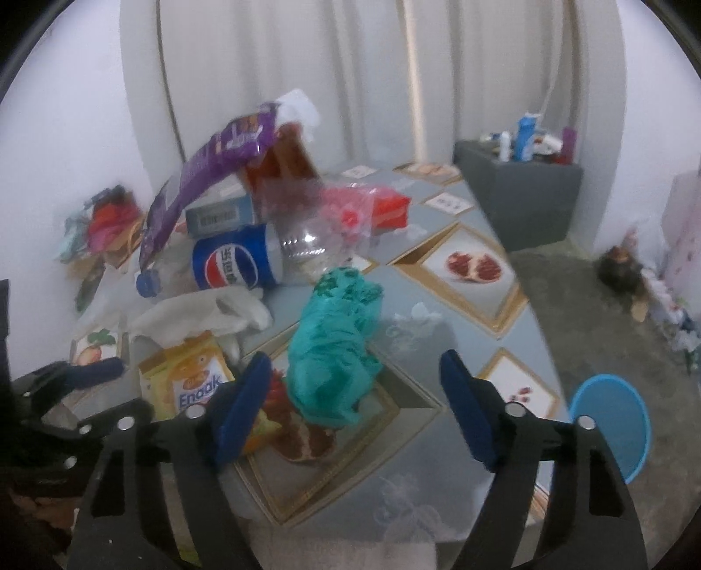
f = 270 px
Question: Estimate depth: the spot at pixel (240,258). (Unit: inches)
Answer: About 8.0 in from the camera.

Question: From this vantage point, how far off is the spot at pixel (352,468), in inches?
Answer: Maybe 5.4 in.

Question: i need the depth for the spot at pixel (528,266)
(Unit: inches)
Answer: 36.2 in from the camera.

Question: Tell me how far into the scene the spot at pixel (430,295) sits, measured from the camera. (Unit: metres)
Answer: I'd estimate 0.239 m.

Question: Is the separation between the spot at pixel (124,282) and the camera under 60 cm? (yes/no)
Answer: Yes

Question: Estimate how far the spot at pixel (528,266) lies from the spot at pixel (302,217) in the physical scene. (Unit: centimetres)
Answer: Roughly 102.5 cm in a straight line.

